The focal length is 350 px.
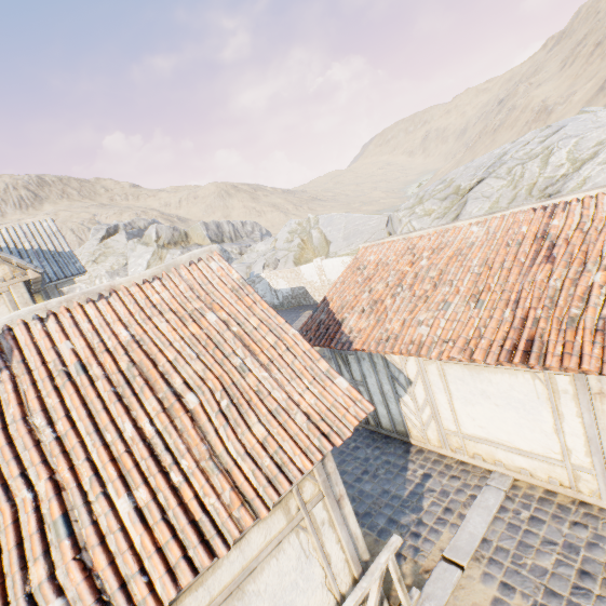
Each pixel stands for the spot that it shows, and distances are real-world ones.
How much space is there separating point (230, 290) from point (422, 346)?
11.7ft

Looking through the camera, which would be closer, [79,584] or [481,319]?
[79,584]

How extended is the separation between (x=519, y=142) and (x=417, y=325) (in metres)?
18.7

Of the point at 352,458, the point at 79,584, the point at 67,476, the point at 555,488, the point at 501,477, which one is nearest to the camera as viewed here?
the point at 79,584

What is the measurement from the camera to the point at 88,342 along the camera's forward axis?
4.97m

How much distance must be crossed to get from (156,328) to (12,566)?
300 cm

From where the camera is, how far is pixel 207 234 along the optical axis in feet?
159

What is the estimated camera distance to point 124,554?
351 cm

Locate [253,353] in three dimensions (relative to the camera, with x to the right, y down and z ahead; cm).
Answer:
(-80, 80, 548)

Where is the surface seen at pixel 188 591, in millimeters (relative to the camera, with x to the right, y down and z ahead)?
(-1186, 2957, 3611)

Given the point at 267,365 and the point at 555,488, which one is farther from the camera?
the point at 555,488

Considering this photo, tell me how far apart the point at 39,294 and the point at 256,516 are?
1364 cm

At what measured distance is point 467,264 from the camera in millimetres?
7253

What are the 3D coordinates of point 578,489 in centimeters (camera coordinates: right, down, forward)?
(458, 310, 611)

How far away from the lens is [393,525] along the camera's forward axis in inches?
267

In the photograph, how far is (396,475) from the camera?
7883mm

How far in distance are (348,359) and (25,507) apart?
6957 mm

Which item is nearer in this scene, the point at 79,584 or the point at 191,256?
the point at 79,584

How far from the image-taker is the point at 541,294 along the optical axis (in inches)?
221

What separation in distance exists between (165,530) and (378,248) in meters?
8.60

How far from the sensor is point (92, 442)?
13.5ft

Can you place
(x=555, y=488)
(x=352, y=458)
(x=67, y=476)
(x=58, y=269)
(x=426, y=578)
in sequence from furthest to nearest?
(x=58, y=269), (x=352, y=458), (x=555, y=488), (x=426, y=578), (x=67, y=476)

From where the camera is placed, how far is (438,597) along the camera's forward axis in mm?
5388
